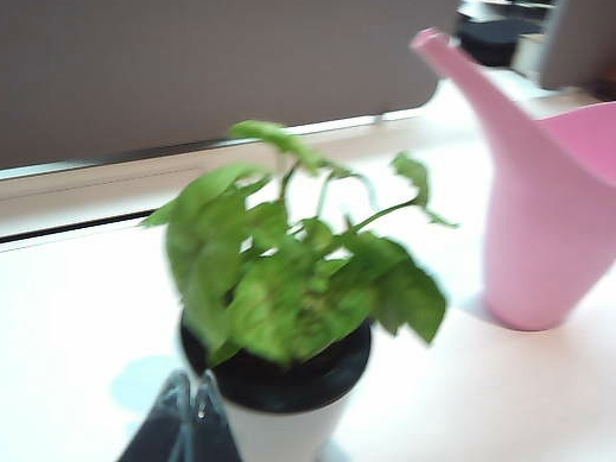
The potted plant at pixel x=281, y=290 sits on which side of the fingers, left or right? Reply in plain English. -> In this image, the potted plant at pixel x=281, y=290 sits on the gripper's right.
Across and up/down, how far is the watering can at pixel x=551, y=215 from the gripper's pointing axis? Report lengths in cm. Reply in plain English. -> To line the gripper up with the watering can at pixel x=551, y=215 in its own frame, it should move 24.7 cm right and 15.4 cm down.
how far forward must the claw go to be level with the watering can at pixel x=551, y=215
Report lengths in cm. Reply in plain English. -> Along the tool axis, the watering can at pixel x=551, y=215 sits beyond the tool tip by 29.8 cm.
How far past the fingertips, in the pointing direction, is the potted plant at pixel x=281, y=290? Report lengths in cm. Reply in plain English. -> The along-axis distance from the fingertips to the potted plant at pixel x=281, y=290 works out to 15.0 cm.
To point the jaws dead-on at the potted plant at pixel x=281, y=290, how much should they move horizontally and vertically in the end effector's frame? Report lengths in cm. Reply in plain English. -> To line the gripper up with the potted plant at pixel x=281, y=290 in its own frame, it should move 2.6 cm right and 10.5 cm down.
